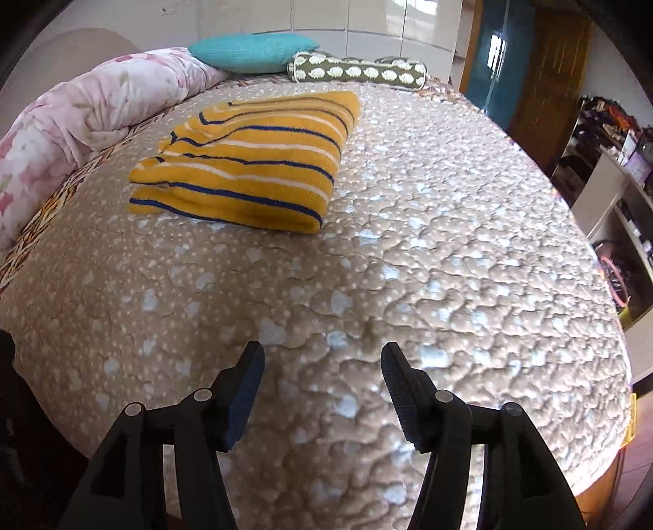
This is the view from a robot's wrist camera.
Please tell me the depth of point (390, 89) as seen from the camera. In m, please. 0.540 m from the camera.
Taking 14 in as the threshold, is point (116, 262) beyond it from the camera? No.
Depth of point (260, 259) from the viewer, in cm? 17.7 cm, roughly.
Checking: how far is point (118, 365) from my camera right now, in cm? The depth is 12.2 cm.
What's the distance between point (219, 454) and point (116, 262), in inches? Approximately 7.5 in.
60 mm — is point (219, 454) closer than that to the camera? No.
